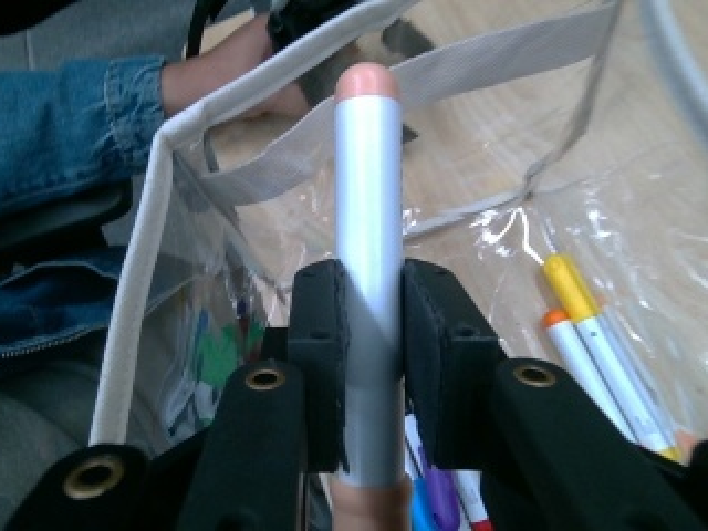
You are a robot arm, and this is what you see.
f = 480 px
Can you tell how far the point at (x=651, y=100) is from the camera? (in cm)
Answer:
36.9
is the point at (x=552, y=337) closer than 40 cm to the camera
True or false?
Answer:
True.
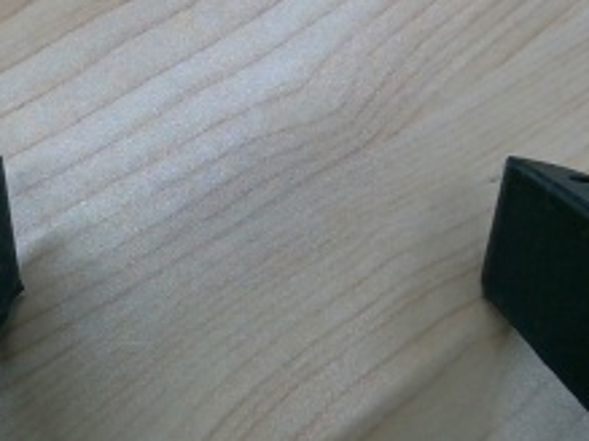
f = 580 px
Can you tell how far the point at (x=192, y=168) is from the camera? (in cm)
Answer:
10.5
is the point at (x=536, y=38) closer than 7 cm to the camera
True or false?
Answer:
False.
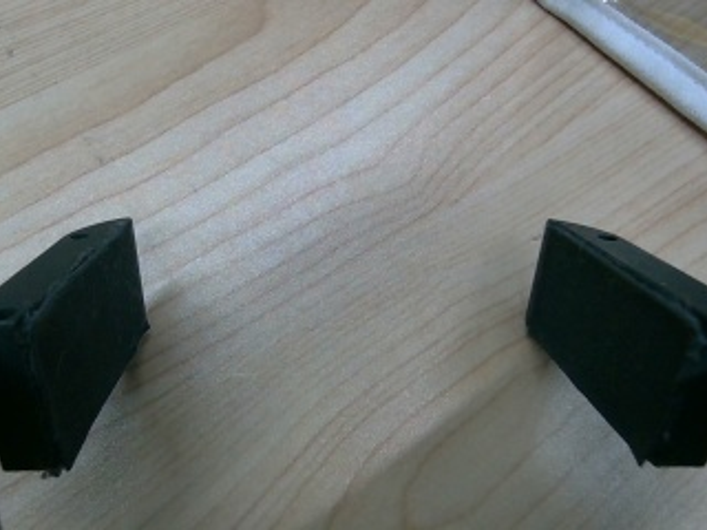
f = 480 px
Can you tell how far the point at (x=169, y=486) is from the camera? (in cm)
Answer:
8.3
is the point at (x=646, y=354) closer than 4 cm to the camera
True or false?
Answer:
False.
